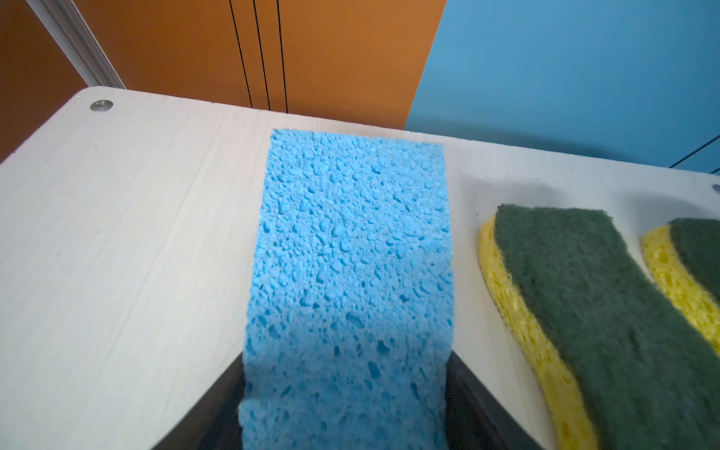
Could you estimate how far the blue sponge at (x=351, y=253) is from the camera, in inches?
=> 3.6 inches.
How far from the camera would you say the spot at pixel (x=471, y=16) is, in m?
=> 0.268 metres.
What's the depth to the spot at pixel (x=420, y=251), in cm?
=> 9.2 centimetres.
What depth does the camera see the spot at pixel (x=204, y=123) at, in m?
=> 0.167 metres.
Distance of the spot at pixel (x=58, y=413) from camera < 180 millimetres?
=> Yes.
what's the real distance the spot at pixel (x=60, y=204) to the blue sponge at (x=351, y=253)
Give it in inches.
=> 5.9 inches.
